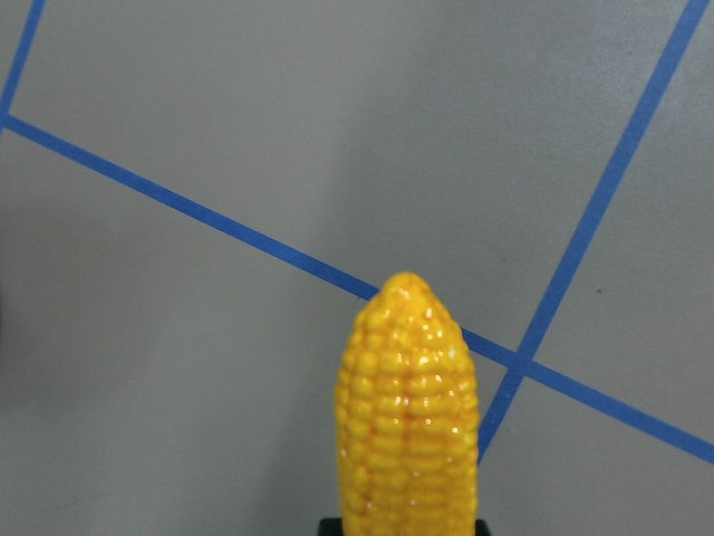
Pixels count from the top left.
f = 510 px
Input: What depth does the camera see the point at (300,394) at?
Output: ~13.0 inches
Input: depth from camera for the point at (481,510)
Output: ~12.1 inches
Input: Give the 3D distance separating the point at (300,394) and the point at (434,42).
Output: ~9.1 inches
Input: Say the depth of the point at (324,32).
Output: ~12.7 inches
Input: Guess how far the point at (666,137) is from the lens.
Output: ~11.1 inches
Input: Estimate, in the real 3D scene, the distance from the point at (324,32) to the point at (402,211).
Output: ~4.8 inches
